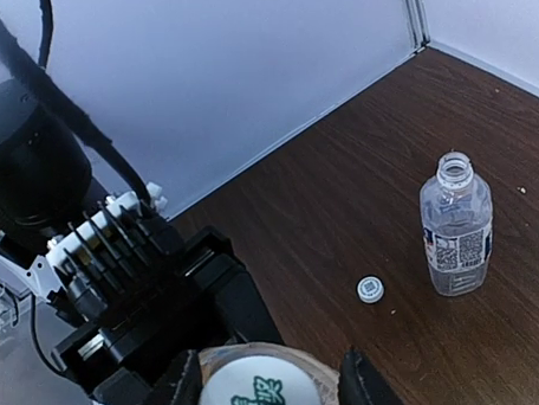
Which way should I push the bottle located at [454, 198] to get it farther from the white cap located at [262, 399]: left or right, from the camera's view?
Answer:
Right.
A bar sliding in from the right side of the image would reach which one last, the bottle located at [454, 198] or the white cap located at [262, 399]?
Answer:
The white cap.
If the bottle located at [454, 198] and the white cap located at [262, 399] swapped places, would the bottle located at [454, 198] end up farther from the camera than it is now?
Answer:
No.
